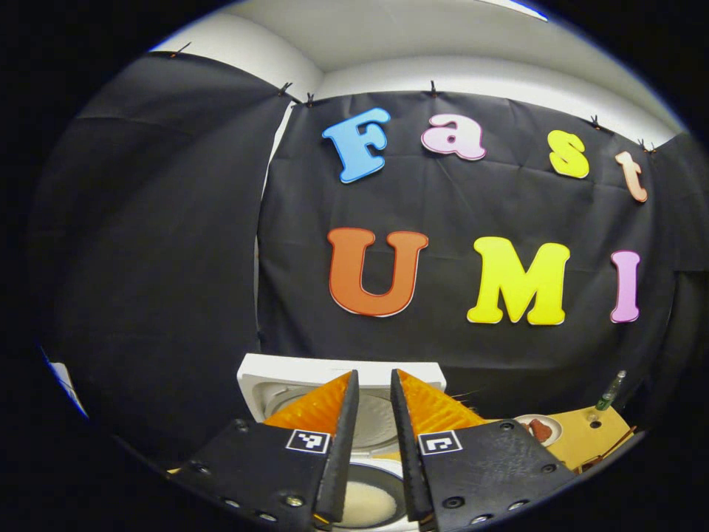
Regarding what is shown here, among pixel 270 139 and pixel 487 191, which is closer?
pixel 487 191

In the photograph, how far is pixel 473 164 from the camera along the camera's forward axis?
0.64 meters

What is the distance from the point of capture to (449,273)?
2.156 ft

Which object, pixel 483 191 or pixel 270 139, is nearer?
pixel 483 191

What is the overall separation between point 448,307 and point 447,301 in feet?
0.06

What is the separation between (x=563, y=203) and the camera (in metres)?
0.52

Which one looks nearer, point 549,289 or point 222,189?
point 549,289

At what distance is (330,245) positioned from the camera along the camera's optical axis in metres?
0.76

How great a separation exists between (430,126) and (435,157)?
0.16m

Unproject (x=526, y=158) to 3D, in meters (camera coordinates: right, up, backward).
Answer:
(0.570, 0.428, -0.566)

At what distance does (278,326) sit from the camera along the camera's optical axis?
79.4 cm

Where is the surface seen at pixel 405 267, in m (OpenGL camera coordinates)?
(0.153, -0.006, -0.692)

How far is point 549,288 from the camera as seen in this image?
0.54 m

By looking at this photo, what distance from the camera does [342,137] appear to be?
759mm

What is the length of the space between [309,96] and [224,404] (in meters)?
1.46

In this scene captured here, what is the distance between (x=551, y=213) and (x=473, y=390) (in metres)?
0.70

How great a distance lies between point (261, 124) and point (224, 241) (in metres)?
0.52

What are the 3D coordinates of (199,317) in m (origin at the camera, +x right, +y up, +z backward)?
(-0.480, -0.172, -0.596)

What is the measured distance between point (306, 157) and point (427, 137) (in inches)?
17.79

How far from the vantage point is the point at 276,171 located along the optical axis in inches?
31.24

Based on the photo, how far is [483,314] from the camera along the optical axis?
0.61 metres
